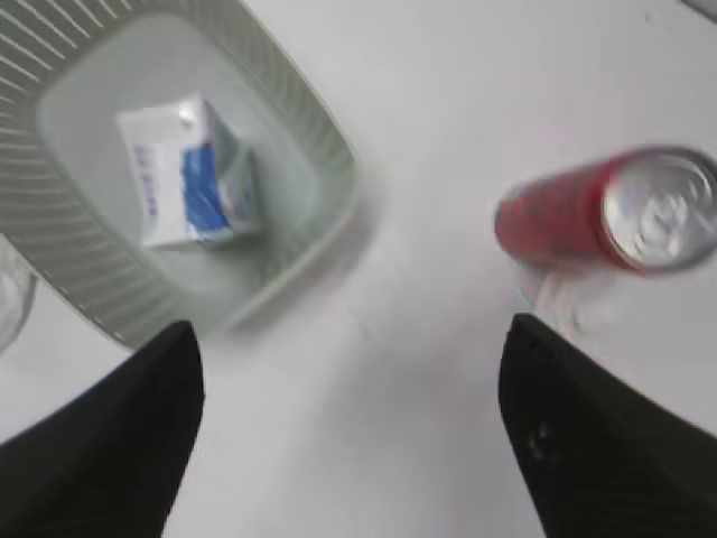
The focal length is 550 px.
depth to the surface at (560, 81): 345 millimetres.
the surface at (490, 163) compared to the surface at (541, 207), nearer: The surface at (541, 207).
the surface at (469, 188) / the surface at (295, 489) distance: 215 millimetres.
camera range to the surface at (295, 489): 342 millimetres.
the surface at (310, 158) depth from viewpoint: 336 millimetres.
